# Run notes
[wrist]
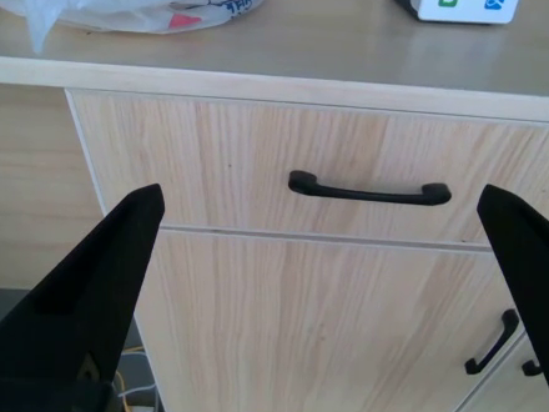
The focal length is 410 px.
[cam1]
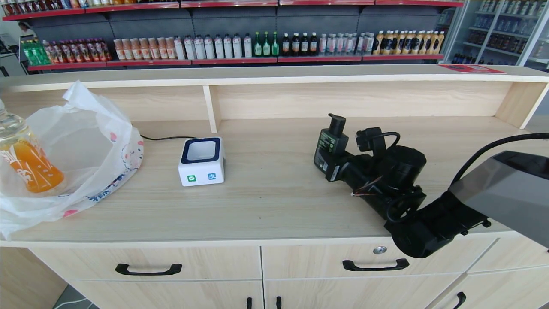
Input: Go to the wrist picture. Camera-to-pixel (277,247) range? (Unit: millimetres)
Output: 376 millimetres.
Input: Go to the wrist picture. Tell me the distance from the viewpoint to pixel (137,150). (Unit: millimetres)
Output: 309 millimetres.
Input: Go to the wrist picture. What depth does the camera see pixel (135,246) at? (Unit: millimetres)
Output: 106 millimetres.
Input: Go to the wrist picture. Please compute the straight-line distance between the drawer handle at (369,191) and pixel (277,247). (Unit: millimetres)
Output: 101 millimetres.
